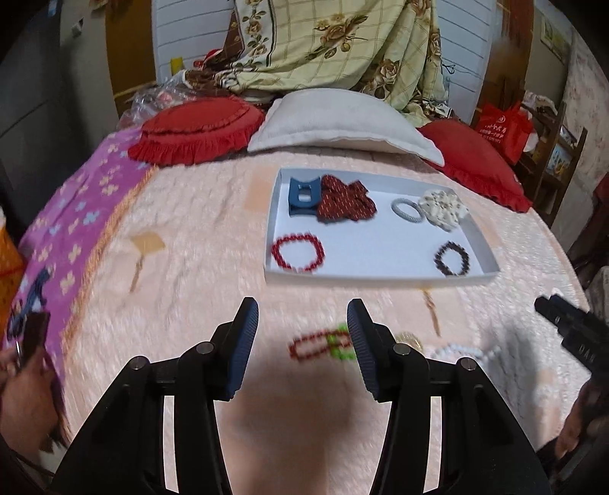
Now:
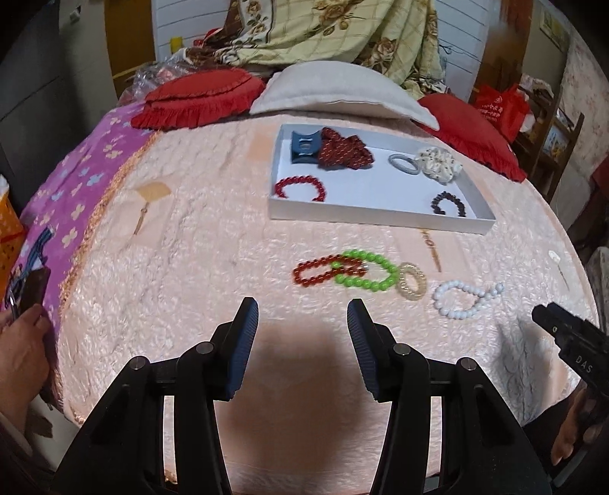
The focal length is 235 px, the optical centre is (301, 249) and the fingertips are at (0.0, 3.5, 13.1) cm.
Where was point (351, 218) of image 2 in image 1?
[350, 284]
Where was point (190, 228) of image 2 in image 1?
[185, 293]
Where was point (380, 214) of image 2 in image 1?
[380, 281]
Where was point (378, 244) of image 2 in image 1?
[376, 312]
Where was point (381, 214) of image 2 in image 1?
[381, 281]
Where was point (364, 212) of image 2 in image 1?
[363, 281]
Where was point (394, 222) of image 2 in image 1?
[394, 284]
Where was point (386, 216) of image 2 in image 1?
[386, 282]
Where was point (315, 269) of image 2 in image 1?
[311, 343]
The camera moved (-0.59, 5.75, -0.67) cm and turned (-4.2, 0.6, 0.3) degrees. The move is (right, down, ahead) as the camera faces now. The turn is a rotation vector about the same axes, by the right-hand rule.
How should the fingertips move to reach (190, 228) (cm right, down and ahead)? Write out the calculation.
Same point in image 1: (185, 293)
Lens distortion: too large to triangulate
Depth by eye ≈ 25.4 cm
Right of the camera ≈ -13.1 cm
Down from the camera ≈ -2.5 cm
From the fingertips = (right, down, depth) - fingertips = (-13.1, -2.5, 25.4) - (0.0, 3.5, 13.1) = (-13.1, -6.0, 12.3) cm
Would the fingertips close on that exact spot? no
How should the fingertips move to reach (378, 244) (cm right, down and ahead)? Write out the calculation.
Same point in image 1: (376, 312)
Lens distortion: too large to triangulate
Depth by eye ≈ 25.8 cm
Right of the camera ≈ 8.7 cm
Down from the camera ≈ -0.6 cm
From the fingertips = (right, down, depth) - fingertips = (8.7, -0.6, 25.8) - (0.0, 3.5, 13.1) = (8.7, -4.1, 12.7) cm
Would the fingertips close on that exact spot? no
